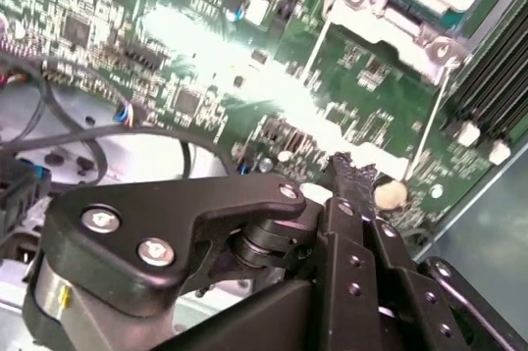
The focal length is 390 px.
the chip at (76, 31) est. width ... 0.012 m.
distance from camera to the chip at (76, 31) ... 0.185 m.
